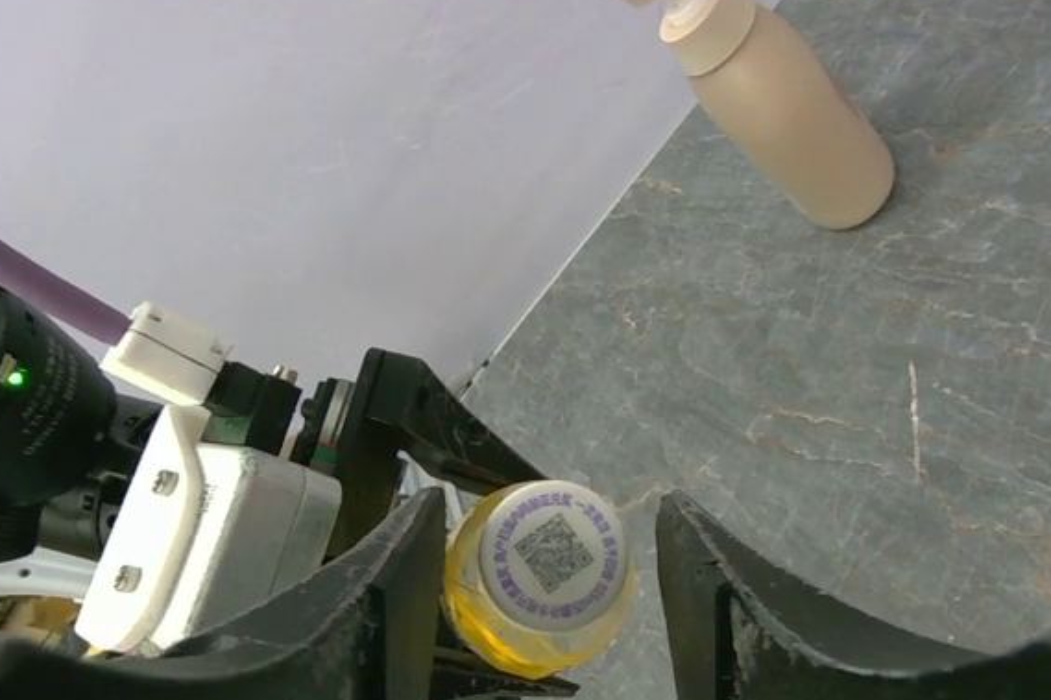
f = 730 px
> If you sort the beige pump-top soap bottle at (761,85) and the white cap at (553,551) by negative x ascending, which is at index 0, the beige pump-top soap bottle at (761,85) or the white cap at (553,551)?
the beige pump-top soap bottle
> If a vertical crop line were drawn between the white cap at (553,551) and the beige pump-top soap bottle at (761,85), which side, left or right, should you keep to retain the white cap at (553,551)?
left
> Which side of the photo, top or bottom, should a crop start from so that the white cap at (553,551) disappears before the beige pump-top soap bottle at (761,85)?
bottom
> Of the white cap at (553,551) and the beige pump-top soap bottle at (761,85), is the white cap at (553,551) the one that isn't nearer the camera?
no
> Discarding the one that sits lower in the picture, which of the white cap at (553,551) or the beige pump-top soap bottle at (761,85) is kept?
the beige pump-top soap bottle
